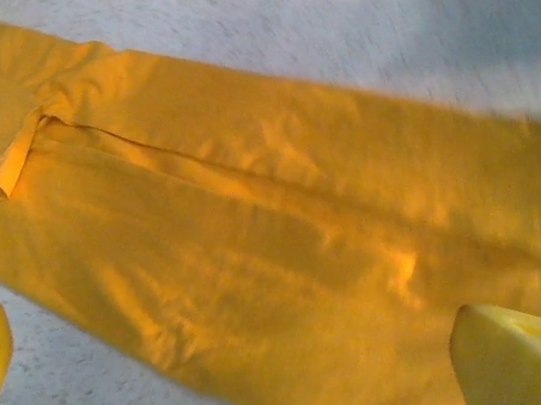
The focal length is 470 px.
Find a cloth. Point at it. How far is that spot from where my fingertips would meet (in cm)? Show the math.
Where the fingertips would meet: at (227, 330), depth ≈ 9.3 cm
Cloth: at (278, 240), depth ≈ 29.7 cm
Forward = object depth - fingertip depth = 29.7 - 9.3 = 20.4 cm
Right of the fingertips ≈ 3.5 cm
Down from the fingertips ≈ 1.8 cm
Straight-line distance = sqrt(forward^2 + right^2 + down^2) = sqrt(20.4^2 + 3.5^2 + 1.8^2) = 20.8 cm
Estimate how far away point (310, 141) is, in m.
0.321
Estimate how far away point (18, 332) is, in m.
0.331
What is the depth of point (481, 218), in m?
0.268
